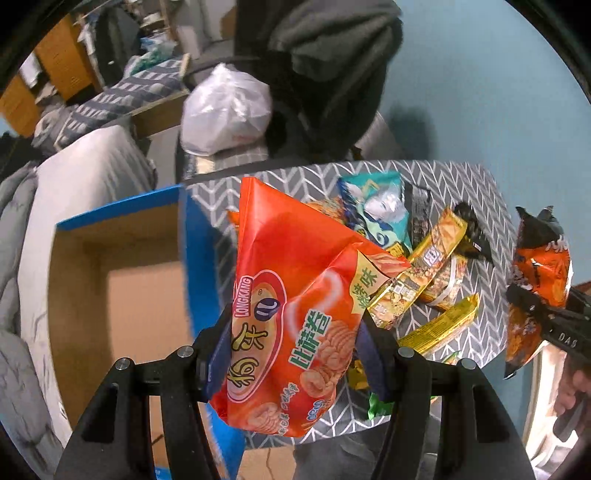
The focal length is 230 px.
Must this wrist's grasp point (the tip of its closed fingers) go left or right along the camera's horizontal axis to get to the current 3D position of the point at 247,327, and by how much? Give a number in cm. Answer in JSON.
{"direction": "left", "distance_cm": 2.0}

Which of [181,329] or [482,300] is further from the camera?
[482,300]

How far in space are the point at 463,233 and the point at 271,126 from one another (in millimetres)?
600

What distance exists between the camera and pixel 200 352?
2.88 inches

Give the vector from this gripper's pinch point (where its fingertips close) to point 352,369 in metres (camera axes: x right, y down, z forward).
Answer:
(0.069, 0.108, 0.100)

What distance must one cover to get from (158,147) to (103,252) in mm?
1246

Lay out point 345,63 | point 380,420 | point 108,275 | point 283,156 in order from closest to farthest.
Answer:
point 380,420
point 108,275
point 345,63
point 283,156

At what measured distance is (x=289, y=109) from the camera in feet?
2.150

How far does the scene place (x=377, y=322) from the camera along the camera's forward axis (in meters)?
0.235

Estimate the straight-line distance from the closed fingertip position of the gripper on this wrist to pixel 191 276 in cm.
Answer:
9.7

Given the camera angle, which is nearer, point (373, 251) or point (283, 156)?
point (373, 251)

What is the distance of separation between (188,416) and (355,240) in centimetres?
9.4

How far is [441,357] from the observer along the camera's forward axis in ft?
0.826

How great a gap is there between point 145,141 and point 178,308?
145.8 centimetres

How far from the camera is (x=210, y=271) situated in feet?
0.794

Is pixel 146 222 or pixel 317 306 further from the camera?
pixel 146 222

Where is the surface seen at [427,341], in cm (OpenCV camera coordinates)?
(16.1, 11.4, 22.2)

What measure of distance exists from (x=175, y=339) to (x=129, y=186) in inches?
36.17

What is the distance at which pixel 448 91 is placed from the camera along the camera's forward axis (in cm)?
37.4

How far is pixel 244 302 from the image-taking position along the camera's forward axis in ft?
0.303

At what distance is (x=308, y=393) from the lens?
0.093 m

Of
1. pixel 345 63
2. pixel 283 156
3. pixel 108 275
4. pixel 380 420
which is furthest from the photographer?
pixel 283 156

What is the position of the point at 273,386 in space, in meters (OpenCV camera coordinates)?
(-0.009, 0.065, 0.091)

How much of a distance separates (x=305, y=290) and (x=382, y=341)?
39mm

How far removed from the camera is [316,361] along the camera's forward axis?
0.307 ft

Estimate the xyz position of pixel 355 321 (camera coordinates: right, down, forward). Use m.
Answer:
(0.028, 0.033, 0.095)

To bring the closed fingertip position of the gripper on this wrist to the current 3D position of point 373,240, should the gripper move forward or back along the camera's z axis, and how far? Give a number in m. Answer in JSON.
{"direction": "forward", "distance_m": 0.128}
